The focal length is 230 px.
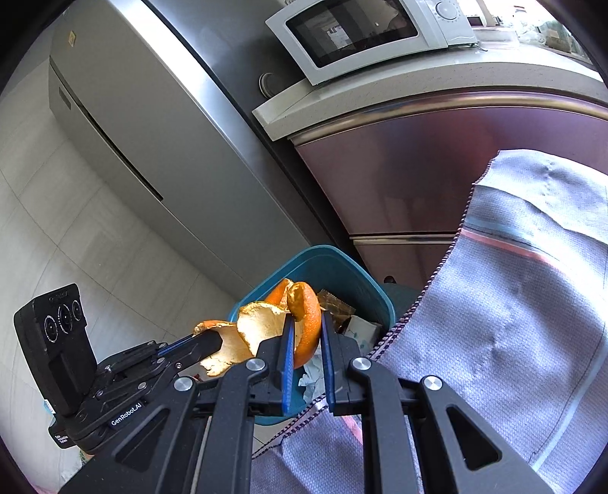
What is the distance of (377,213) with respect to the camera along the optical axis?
0.537 meters

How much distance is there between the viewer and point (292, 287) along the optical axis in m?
0.115

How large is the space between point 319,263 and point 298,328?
0.734 feet

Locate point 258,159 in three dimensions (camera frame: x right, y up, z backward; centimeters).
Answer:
(-10.1, 22.3, -45.8)

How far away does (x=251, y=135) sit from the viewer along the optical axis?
0.440 meters

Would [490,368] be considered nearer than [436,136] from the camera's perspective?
Yes

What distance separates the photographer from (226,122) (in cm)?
38.9

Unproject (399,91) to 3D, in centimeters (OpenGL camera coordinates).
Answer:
(14.9, 27.3, -27.4)

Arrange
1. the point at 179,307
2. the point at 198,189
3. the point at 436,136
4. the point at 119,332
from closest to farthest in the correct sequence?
the point at 436,136 → the point at 198,189 → the point at 119,332 → the point at 179,307

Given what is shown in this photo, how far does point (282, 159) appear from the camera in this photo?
0.505 metres

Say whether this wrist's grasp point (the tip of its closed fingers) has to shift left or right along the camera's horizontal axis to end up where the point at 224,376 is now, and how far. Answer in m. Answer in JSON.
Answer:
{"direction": "left", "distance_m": 0.029}

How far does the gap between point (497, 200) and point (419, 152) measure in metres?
0.280

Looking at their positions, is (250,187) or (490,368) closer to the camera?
(490,368)

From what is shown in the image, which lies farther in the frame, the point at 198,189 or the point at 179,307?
the point at 179,307

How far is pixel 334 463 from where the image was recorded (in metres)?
0.100

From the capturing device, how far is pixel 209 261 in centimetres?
107.7

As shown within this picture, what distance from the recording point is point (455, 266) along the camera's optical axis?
0.137 metres

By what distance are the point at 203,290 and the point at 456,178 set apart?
1421mm

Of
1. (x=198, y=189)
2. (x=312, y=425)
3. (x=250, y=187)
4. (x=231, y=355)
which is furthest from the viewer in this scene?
(x=198, y=189)

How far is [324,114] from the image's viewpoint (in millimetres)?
370

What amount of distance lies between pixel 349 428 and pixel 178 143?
0.603 m

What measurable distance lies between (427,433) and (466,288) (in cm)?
10.3

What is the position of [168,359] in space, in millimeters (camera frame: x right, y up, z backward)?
(-98, -69, -137)

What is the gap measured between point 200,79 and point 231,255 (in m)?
0.665

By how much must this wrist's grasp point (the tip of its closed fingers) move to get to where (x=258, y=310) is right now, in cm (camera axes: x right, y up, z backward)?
(-3.4, 0.3, -3.1)

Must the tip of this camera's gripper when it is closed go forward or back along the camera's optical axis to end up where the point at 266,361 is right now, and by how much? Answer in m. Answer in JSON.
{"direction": "back", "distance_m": 0.048}

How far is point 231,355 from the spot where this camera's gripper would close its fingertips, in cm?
8.1
